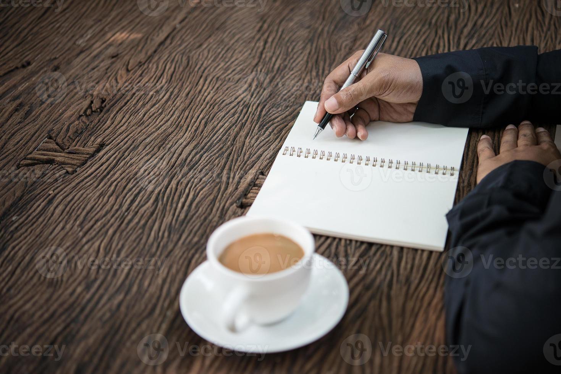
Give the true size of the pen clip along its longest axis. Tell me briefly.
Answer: 0.043m.
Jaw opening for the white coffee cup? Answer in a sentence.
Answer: I'd put it at 0.080m.
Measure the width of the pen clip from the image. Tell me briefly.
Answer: 0.004m wide.
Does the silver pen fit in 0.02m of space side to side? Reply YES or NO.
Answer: YES.
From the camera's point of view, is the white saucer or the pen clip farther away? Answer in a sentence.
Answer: The pen clip is further.
